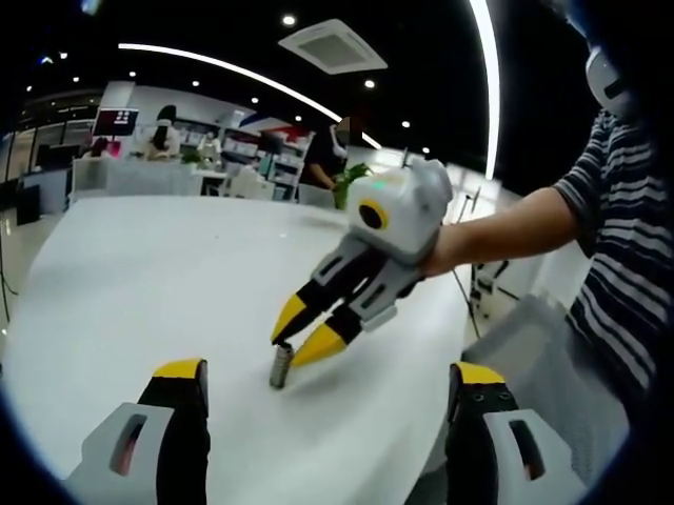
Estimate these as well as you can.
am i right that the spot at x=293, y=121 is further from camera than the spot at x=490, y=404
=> yes
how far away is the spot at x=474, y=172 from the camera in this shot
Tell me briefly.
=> That's 388 centimetres.
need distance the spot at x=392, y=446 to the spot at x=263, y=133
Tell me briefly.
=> roughly 418 centimetres
